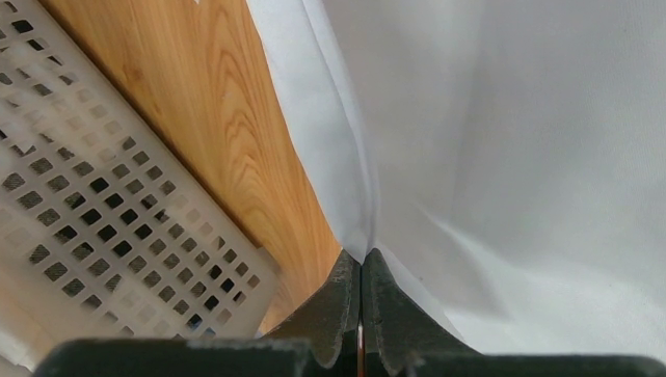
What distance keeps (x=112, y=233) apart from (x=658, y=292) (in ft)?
0.75

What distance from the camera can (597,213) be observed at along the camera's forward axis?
0.11m

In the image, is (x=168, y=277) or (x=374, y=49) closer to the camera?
(x=374, y=49)

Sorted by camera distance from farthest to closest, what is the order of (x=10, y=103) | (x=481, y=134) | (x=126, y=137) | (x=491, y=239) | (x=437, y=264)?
(x=126, y=137) > (x=10, y=103) > (x=437, y=264) > (x=491, y=239) > (x=481, y=134)

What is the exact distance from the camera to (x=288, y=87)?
6.40 inches

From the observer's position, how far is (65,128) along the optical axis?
0.23m

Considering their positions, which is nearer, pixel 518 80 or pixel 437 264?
pixel 518 80

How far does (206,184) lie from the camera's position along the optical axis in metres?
0.28

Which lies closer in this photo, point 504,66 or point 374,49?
point 504,66

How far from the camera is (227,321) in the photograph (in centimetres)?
25.2

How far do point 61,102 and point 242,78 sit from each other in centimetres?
11.6

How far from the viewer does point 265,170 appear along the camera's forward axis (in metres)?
0.22

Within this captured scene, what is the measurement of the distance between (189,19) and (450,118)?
0.11m

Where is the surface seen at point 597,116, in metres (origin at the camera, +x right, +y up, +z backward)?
(0.059, 0.016, -0.096)

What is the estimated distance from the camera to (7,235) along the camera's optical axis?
0.20m

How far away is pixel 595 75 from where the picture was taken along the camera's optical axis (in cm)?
9.1

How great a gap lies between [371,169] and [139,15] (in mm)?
126

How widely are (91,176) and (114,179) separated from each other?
0.42 inches

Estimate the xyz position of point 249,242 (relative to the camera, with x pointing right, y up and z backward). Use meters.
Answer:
(-0.051, -0.034, -0.281)

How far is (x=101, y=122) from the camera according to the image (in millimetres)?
246

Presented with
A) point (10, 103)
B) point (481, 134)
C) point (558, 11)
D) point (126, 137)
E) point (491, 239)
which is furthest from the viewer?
point (126, 137)

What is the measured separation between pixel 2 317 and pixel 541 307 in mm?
197

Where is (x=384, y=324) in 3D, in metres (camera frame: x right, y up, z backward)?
(0.010, -0.025, -0.082)
